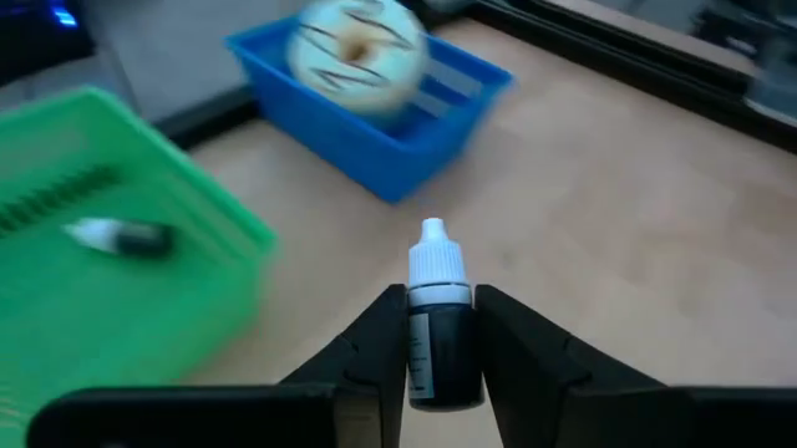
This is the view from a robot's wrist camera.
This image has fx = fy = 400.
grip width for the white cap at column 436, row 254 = 13 mm
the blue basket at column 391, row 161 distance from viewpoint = 217 mm
